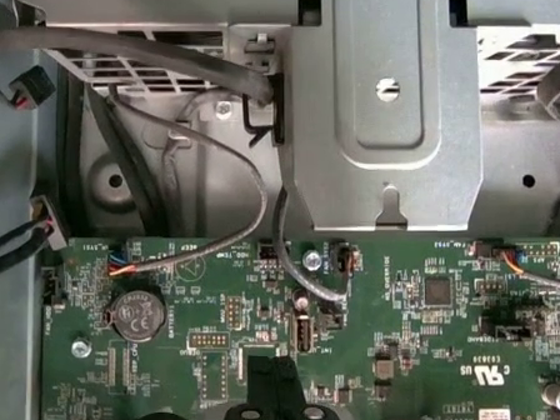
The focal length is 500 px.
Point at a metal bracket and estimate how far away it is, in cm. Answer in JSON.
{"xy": [380, 86], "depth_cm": 12.5}
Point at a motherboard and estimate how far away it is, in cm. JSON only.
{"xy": [441, 336], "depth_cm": 20.2}
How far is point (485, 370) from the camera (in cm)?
20.2
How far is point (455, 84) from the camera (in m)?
0.126
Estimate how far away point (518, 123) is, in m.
0.223
